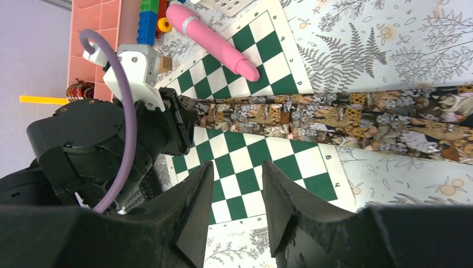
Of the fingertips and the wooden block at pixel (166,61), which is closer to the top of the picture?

The wooden block at pixel (166,61).

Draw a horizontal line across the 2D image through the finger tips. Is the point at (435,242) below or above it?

Below.

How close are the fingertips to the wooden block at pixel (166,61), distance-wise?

~41.0cm.

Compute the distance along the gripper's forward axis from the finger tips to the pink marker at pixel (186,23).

~34.1cm.

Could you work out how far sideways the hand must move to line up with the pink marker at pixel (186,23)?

Left 9.1cm.

